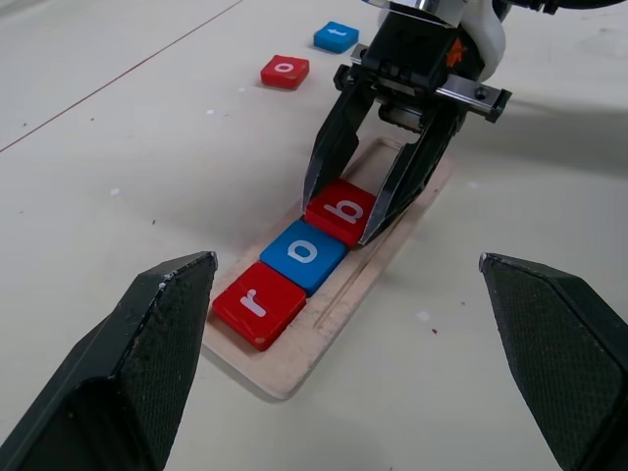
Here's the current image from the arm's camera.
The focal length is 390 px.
> Tell me how far into the scene pixel (26, 159) sits, measured from the camera. Give it in millimeters. Roughly is fine.
228
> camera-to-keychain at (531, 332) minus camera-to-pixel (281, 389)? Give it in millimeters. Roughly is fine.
Not in this picture.
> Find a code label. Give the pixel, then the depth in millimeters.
Not in frame.
> When you look at this picture and think about how far things are from the camera, which would you say is nearer, pixel (559, 452) or pixel (215, 380)?
pixel (559, 452)
> closer one? pixel (159, 316) / the wooden tray at (387, 260)
pixel (159, 316)
